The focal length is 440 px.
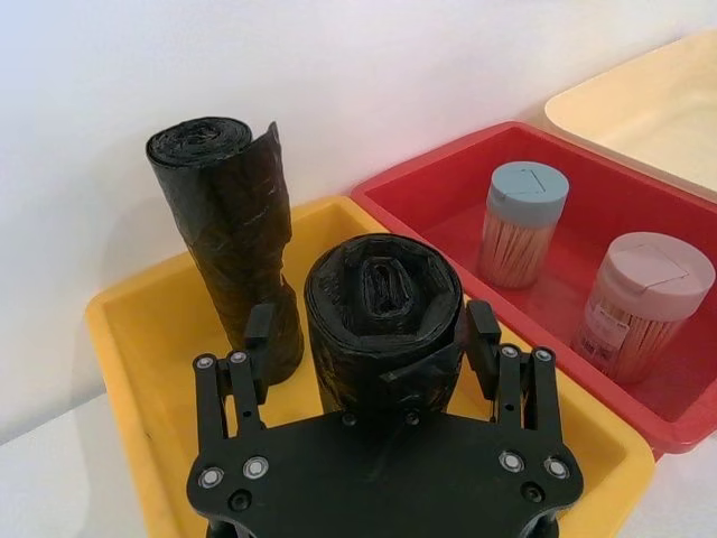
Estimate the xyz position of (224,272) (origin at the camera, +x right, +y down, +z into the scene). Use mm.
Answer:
(-66, 5, 215)

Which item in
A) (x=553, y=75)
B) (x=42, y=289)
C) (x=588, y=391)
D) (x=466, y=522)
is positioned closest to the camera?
(x=466, y=522)

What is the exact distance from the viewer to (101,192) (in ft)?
0.770

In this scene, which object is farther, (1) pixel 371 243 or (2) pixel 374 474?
(1) pixel 371 243

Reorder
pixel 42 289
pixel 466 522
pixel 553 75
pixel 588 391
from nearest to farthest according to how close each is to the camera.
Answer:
pixel 466 522 → pixel 588 391 → pixel 42 289 → pixel 553 75

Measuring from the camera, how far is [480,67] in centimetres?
34.3

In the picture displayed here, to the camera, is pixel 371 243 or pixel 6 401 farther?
pixel 6 401

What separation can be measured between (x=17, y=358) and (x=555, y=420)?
28.2 cm

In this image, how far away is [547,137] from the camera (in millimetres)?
358

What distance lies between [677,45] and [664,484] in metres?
0.460

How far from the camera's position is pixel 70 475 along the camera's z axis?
0.786 ft

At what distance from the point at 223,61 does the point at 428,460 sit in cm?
22.9

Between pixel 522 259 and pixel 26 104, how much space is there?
29.3 centimetres

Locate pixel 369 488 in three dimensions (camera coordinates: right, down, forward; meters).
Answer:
(0.002, 0.052, 0.101)

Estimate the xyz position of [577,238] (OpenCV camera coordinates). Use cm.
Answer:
(17.6, -2.0, 35.6)

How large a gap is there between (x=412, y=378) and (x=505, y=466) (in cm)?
3.1

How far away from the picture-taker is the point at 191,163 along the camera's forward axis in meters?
0.173

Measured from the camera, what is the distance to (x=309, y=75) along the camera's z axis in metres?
0.274

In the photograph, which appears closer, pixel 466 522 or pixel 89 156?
pixel 466 522

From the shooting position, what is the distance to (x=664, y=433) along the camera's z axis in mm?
173

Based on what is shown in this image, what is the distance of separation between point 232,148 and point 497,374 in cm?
13.1

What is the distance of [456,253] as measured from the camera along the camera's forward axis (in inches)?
14.02

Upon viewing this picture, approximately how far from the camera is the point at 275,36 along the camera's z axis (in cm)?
25.0
